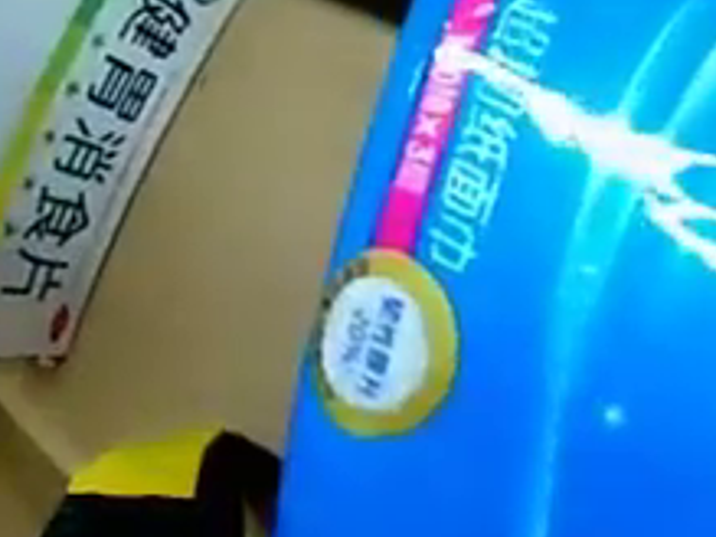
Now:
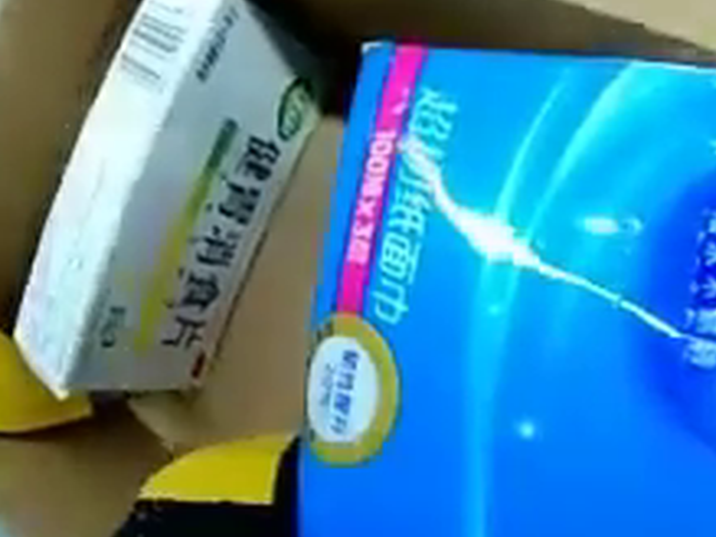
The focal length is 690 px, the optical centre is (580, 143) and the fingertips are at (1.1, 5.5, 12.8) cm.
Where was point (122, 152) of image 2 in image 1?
out of view
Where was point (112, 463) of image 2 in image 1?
out of view
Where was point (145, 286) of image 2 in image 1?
out of view
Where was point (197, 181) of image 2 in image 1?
[57, 46]
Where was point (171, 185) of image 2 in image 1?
[16, 46]
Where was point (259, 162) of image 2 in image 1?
[158, 28]
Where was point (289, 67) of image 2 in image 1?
out of view
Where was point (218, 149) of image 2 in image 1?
out of view
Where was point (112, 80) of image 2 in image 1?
out of view
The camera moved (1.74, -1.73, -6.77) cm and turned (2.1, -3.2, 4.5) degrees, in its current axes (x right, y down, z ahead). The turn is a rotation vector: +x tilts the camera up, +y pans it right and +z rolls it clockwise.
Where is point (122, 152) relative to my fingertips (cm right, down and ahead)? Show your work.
Match in image 1: out of view, so can't triangulate
Depth ≈ 14.8 cm
Right of the camera ≈ -11.7 cm
Down from the camera ≈ 0.2 cm
Offset = (right, down, depth) - fingertips = (-11.7, 0.2, 14.8) - (1.1, 5.5, 12.8) = (-12.8, -5.3, 2.0) cm
Is that point where the fingertips would close? no
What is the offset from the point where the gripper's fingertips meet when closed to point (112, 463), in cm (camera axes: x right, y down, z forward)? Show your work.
Match in image 1: out of view, so can't triangulate
Depth ≈ 15.3 cm
Right of the camera ≈ -13.8 cm
Down from the camera ≈ 9.4 cm
Offset = (right, down, depth) - fingertips = (-13.8, 9.4, 15.3) - (1.1, 5.5, 12.8) = (-14.9, 3.9, 2.5) cm
Is that point where the fingertips would close? no
